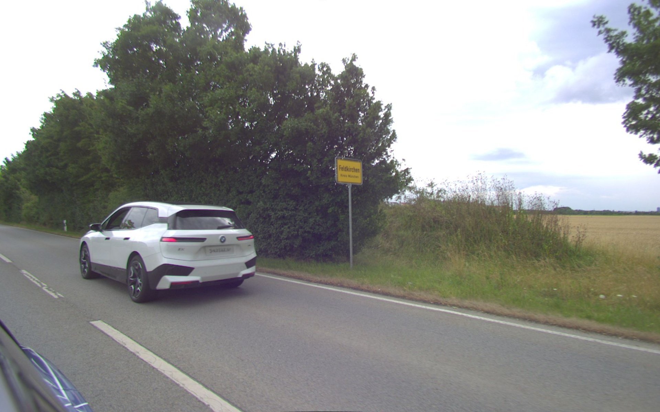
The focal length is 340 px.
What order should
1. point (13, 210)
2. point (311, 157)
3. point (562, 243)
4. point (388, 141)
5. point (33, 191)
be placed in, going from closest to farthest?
point (388, 141) → point (311, 157) → point (562, 243) → point (33, 191) → point (13, 210)

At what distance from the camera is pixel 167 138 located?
12.0 metres

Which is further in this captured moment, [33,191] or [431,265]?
[33,191]

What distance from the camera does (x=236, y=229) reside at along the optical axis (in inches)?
185

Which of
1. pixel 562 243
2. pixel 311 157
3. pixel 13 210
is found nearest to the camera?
pixel 311 157

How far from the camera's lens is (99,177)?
21.5m

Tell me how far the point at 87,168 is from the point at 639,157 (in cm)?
2703

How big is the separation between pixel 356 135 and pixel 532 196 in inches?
268

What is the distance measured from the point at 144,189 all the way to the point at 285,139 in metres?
9.55

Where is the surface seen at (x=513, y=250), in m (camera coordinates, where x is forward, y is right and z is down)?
(11.60, 6.37, 1.50)

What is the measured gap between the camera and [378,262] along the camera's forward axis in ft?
41.9

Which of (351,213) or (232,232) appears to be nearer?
(232,232)

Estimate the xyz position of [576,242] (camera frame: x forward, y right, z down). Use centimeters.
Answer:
(1268, 932, 137)

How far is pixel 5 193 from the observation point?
44868mm

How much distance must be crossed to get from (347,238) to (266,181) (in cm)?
301

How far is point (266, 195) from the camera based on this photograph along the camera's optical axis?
11.0 m

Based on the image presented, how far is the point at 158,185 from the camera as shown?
1519 cm

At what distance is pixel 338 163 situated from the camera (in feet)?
33.4

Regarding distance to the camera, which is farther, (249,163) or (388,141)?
(249,163)

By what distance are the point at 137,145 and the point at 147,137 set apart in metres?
1.64

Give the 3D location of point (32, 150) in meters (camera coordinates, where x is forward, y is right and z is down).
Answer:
(27.81, -23.70, -4.29)

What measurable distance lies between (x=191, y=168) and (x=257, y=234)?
31.7 ft

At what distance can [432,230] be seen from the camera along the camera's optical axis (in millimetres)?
13771
